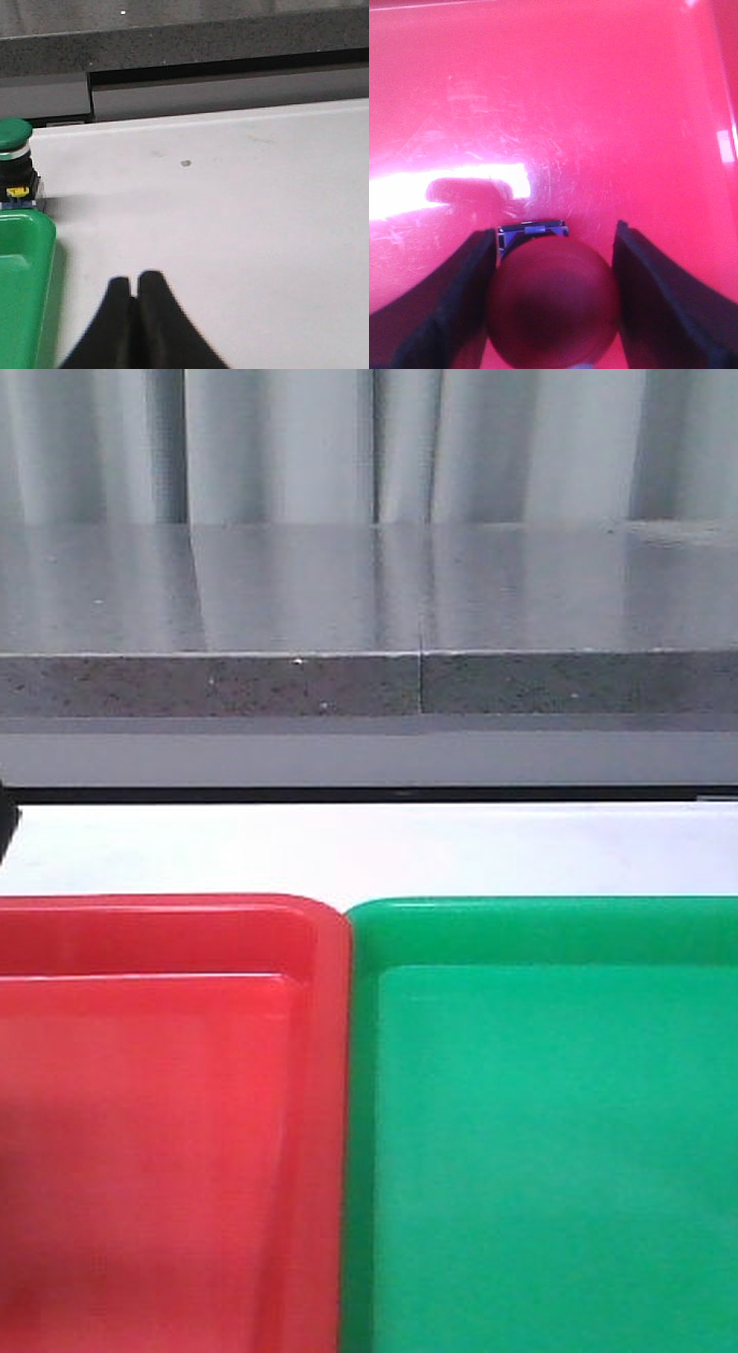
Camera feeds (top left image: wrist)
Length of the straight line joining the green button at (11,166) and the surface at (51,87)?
Approx. 172 mm.
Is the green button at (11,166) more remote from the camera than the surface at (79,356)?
Yes.
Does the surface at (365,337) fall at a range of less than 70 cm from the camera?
Yes.
